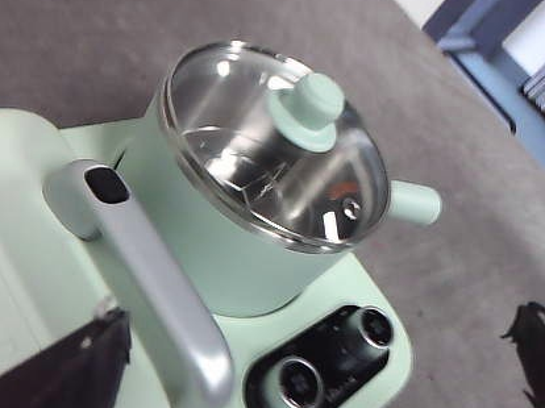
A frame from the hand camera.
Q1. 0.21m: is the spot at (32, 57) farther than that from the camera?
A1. Yes.

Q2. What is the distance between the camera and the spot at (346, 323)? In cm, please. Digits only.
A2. 41.7

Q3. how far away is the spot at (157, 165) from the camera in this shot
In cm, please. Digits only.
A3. 33.6

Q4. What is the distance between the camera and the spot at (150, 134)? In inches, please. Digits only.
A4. 13.6

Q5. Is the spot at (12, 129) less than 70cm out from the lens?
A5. Yes.

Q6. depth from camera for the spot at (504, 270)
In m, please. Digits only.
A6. 0.681

